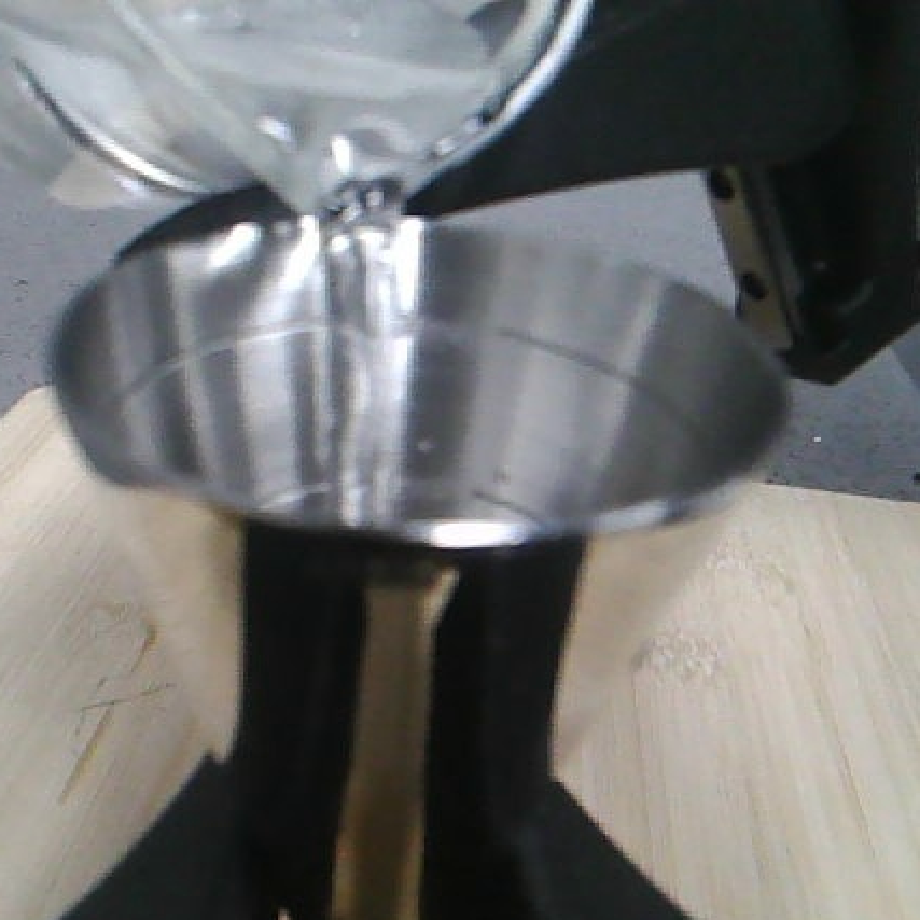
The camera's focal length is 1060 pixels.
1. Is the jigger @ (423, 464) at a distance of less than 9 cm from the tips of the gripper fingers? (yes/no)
yes
